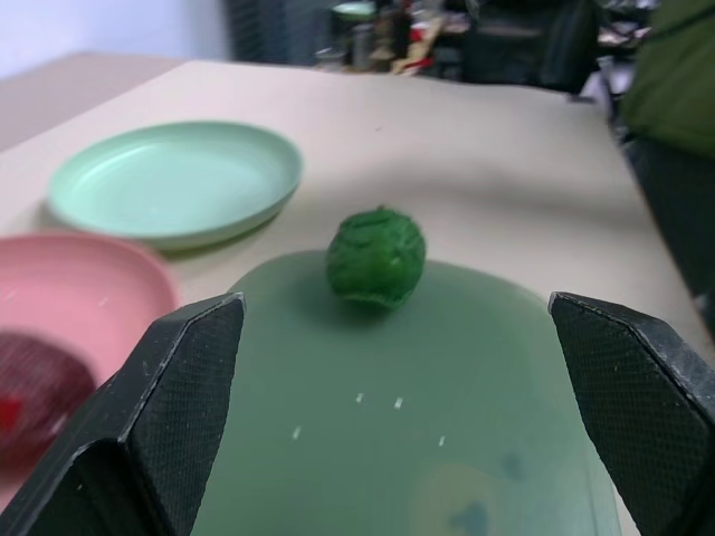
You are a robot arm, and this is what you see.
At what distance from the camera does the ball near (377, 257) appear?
about 230 millimetres
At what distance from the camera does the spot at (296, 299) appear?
about 266 millimetres
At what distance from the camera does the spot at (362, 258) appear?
about 230 millimetres
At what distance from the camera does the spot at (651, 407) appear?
about 67 millimetres
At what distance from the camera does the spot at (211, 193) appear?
about 365 millimetres
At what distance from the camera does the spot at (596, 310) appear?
about 84 millimetres
